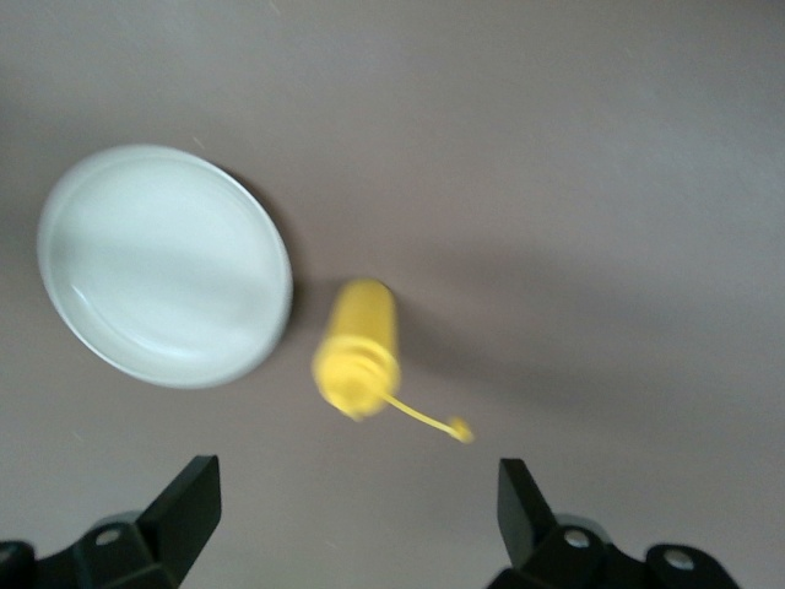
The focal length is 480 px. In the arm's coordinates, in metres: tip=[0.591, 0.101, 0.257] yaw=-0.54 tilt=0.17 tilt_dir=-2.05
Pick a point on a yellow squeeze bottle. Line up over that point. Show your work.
Yellow squeeze bottle: at (357, 345)
Where the gripper would land: (376, 285)
Gap right in the picture ≈ -0.011 m
Gap up in the picture ≈ -0.013 m
Picture right, in the arm's axes = (cos(yaw), sin(yaw)) = (cos(-0.54), sin(-0.54)) = (0.858, -0.514)
Picture up, in the arm's axes = (-sin(yaw), cos(yaw)) = (0.514, 0.858)
Move = gap right × picture right + gap up × picture up = -0.011 × (0.858, -0.514) + (-0.013) × (0.514, 0.858) = (-0.016, -0.005) m
New position = tip + move = (0.591, 0.101) + (-0.016, -0.005) = (0.575, 0.096) m
Distance to move = √((-0.016)² + (-0.005)²) = 0.017 m
Lined up before moving (within 0.02 m)? 0.017 < 0.02, so yes
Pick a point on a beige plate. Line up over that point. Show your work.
Beige plate: at (163, 263)
Where the gripper would land: (376, 285)
Gap right in the picture ≈ -0.178 m
Gap up in the picture ≈ 0.020 m
Picture right, in the arm's axes = (cos(yaw), sin(yaw)) = (cos(-0.54), sin(-0.54)) = (0.858, -0.514)
Picture up, in the arm's axes = (-sin(yaw), cos(yaw)) = (0.514, 0.858)
Move = gap right × picture right + gap up × picture up = -0.178 × (0.858, -0.514) + 0.020 × (0.514, 0.858) = (-0.142, 0.109) m
New position = tip + move = (0.591, 0.101) + (-0.142, 0.109) = (0.449, 0.210) m
Distance to move = √((-0.142)² + 0.109²) = 0.179 m
Lined up before moving (within 0.02 m)? 0.179 ≥ 0.02, so no
